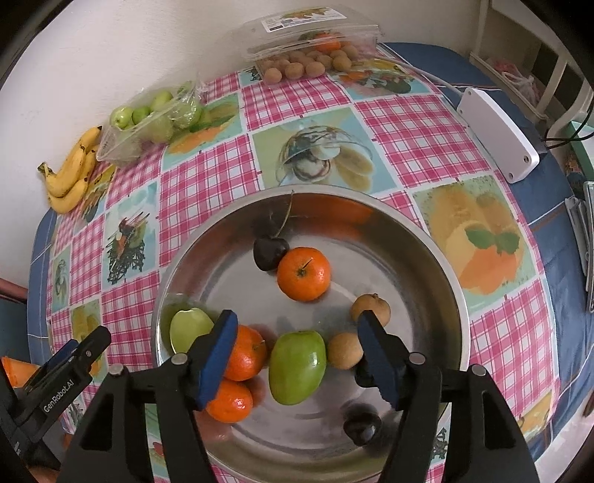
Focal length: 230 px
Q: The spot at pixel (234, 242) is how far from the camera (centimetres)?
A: Approx. 17.8 centimetres
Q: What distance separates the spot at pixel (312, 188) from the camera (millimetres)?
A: Approx. 156 millimetres
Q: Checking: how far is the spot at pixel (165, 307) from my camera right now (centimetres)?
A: Approx. 15.7 centimetres
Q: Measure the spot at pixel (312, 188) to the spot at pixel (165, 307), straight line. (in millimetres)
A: Approx. 146 millimetres
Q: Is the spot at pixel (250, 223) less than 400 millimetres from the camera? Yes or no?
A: Yes
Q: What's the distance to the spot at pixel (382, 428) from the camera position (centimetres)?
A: Approx. 12.6 centimetres
